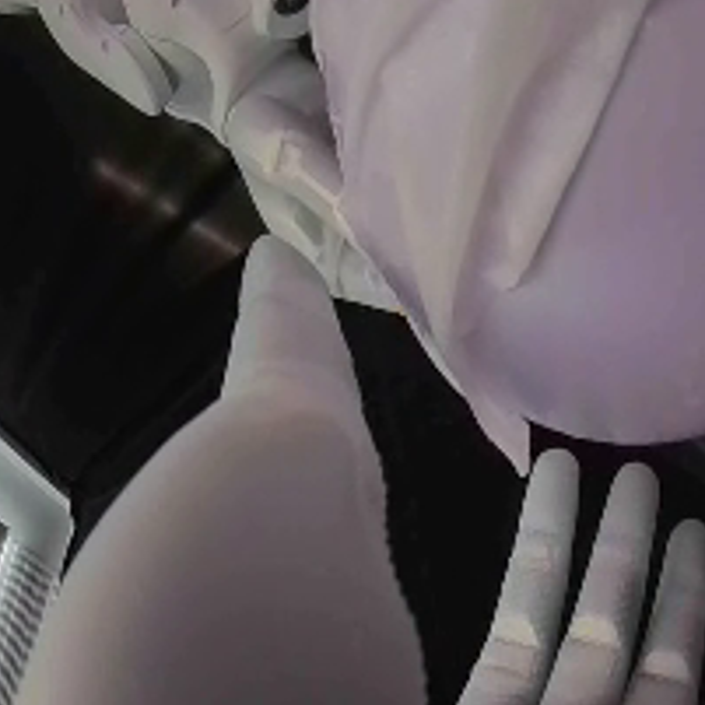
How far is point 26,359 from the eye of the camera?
1207 millimetres

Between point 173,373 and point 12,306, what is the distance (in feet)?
1.558

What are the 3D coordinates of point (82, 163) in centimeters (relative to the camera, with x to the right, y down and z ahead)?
(-61.4, -37.7, 102.2)

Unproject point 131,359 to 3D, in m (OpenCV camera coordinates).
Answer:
(-0.597, -0.010, 1.250)

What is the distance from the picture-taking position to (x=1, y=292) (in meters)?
1.116

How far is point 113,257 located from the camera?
44.51 inches

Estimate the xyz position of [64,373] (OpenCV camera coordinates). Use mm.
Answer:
(-808, 4, 1242)

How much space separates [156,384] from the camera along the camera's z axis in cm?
129.1

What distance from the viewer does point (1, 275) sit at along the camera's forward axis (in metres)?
1.095

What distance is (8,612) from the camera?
3.476 feet

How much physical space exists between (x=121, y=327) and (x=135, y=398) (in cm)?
17.9

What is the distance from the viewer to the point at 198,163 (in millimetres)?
1075

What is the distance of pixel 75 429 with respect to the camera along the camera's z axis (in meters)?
1.318

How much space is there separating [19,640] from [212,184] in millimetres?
1085

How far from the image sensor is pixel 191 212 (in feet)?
3.669
